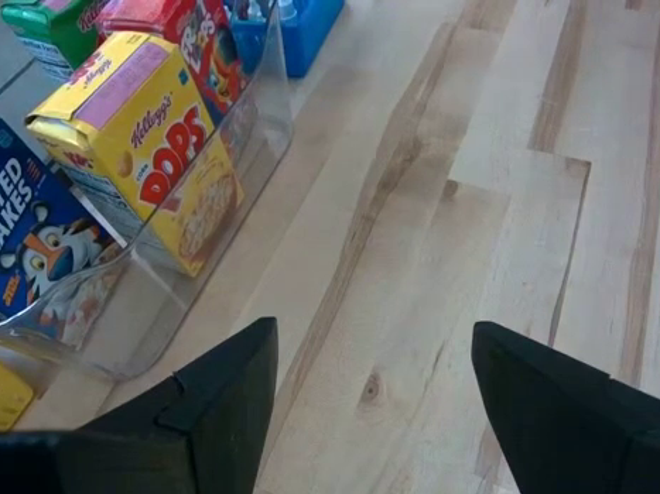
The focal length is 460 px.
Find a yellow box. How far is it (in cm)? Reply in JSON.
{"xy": [122, 126], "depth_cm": 20.7}
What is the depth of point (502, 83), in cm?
35.9
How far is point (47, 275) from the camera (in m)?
0.246
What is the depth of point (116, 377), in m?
0.269
